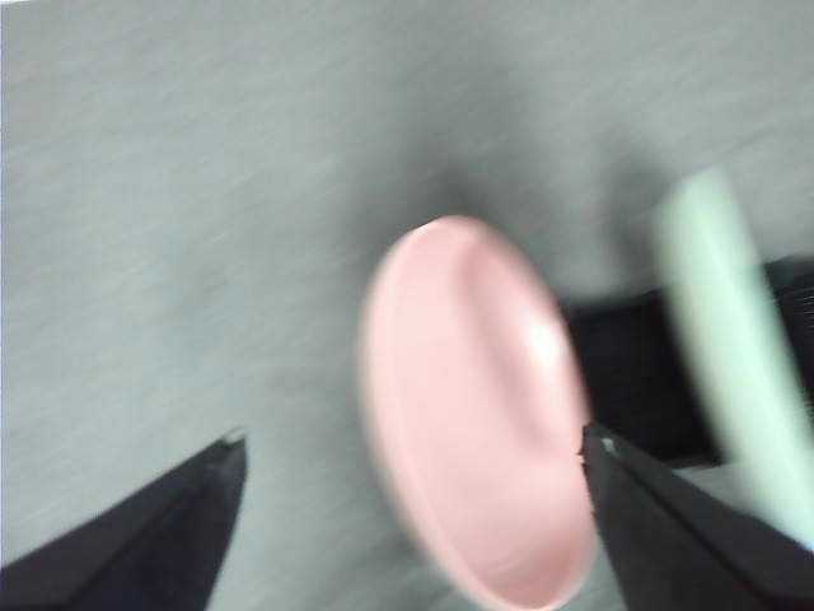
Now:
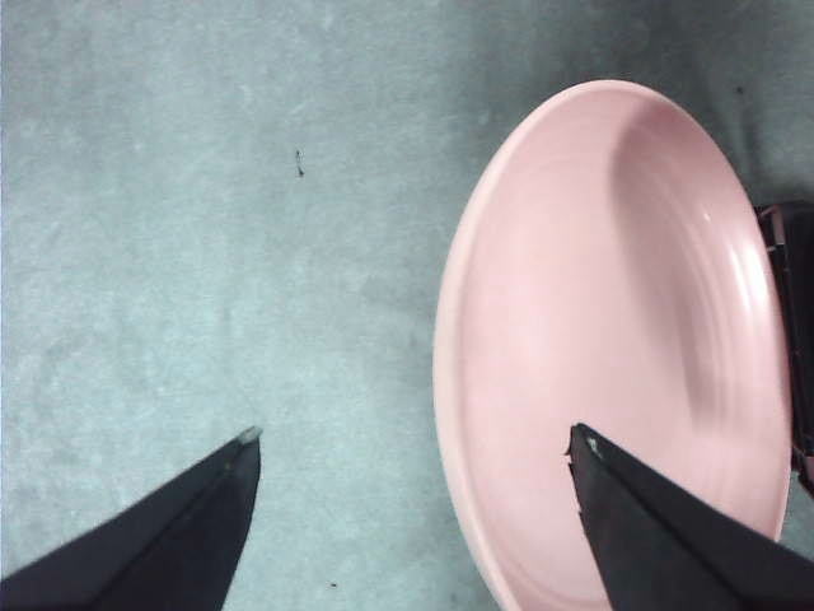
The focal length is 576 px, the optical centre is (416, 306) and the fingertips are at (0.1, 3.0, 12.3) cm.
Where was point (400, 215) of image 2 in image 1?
[304, 317]
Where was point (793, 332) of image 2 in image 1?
[589, 377]
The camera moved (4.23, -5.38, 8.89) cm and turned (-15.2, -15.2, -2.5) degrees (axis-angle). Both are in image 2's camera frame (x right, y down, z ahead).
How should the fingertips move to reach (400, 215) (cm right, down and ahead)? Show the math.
In image 1: (304, 317)
Lens distortion: small
Without the rotation = (304, 317) rotated by (15.2, 15.2, 2.5) degrees = (461, 160)
Disparity in x = 461 - 400 = 61 px
Pixels from centre = 461 - 416 = 45 px
Depth = (focal length * move right - pixels from centre * move ahead) / disparity = (576 * 4.23 - 45 * 8.89) / 61 = (2436.48 - 400.05) / 61 = 2036.43 / 61 = 33.4 cm
Right of the camera = (x - centre x) * depth / focal length = (400 - 416) * 33.4 / 576 = -0.9 cm
Down from the camera = (y - centre y) * depth / focal length = (215 - 306) * 33.4 / 576 = -5.3 cm
Offset = (right, down, depth) - fingertips = (-0.9, -5.3, 33.4) - (0.1, 3.0, 12.3) = (-1.0, -8.3, 21.1) cm
Between the fingers? no
